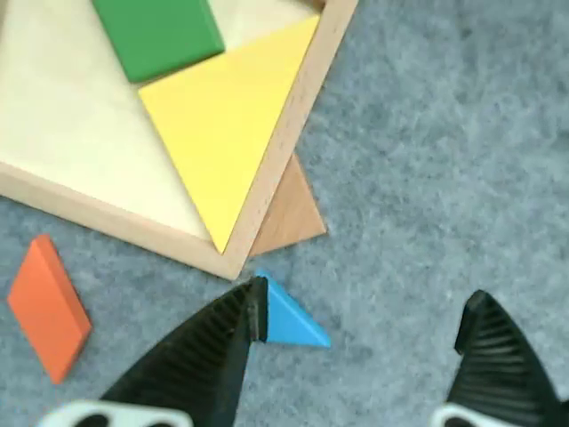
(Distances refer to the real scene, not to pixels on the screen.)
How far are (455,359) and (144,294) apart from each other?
0.145 m

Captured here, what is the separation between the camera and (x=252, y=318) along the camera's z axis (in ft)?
0.357

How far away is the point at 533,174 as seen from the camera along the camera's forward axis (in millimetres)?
158

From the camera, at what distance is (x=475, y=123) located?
15.3cm

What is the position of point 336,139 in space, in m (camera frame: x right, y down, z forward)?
(0.016, -0.029, 0.156)

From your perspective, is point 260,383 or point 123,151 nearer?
point 123,151

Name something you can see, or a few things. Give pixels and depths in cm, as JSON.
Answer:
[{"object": "small light-blue wooden triangle", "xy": [289, 323], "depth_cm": 17.2}]

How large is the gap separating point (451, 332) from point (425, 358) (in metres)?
0.017

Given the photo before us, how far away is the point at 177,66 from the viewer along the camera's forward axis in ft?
0.451

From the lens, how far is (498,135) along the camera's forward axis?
0.154m

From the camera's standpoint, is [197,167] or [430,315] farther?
[430,315]

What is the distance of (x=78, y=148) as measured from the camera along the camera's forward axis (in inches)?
6.11

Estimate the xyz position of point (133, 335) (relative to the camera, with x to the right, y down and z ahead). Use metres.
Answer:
(-0.074, 0.056, 0.185)

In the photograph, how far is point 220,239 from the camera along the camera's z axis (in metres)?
0.159

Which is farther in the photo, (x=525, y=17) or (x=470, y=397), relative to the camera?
(x=525, y=17)

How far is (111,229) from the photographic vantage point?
159 millimetres

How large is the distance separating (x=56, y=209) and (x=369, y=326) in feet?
0.457

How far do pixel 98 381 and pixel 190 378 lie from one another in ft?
0.458
